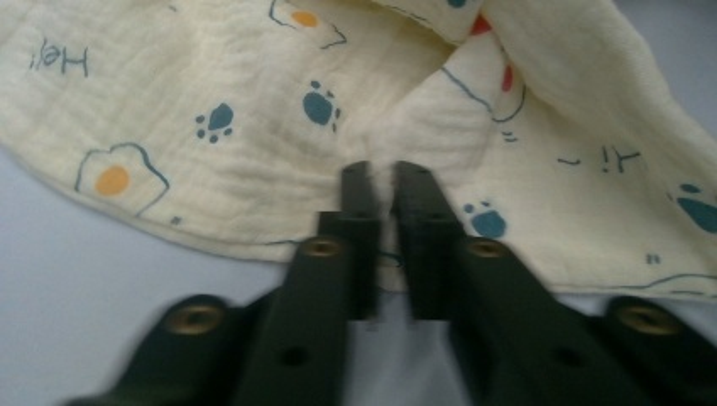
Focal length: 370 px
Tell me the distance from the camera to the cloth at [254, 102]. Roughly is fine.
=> 13 cm.
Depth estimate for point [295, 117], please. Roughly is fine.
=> 13 cm.
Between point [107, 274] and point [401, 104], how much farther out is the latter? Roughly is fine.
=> 3 cm.
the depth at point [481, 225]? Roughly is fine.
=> 11 cm.
